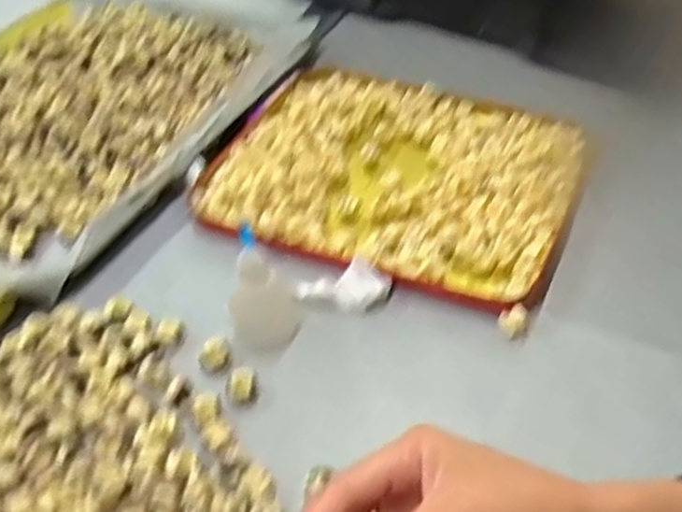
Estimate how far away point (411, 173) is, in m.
0.530
